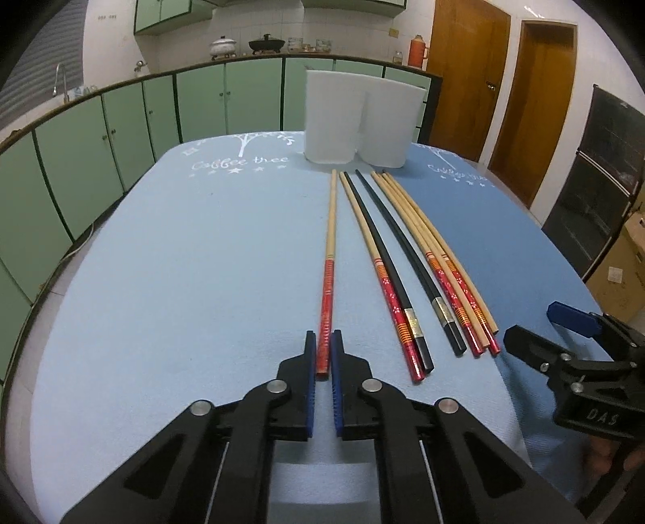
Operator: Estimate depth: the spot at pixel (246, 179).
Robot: Roughly 9.9 in.
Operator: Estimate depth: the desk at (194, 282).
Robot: Roughly 5.9 in.
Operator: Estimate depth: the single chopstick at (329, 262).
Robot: Roughly 6.6 in.
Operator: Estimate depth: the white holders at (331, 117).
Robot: Roughly 9.8 in.
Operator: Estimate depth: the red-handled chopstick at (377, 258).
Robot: Roughly 6.8 in.
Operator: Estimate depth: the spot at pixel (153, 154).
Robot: Roughly 54.1 in.
